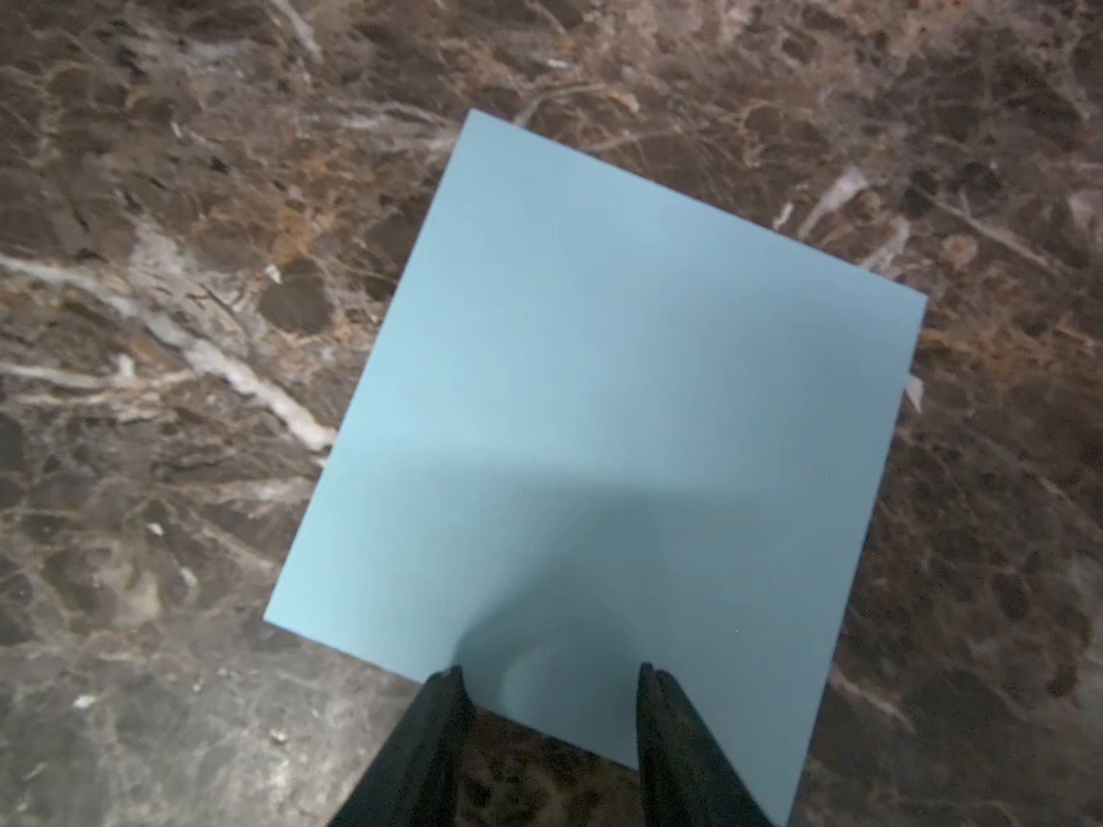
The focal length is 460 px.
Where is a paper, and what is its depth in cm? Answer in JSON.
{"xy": [606, 393], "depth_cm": 10.8}
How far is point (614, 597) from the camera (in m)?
0.104
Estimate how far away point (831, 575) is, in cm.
10.7
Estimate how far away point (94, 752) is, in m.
0.095
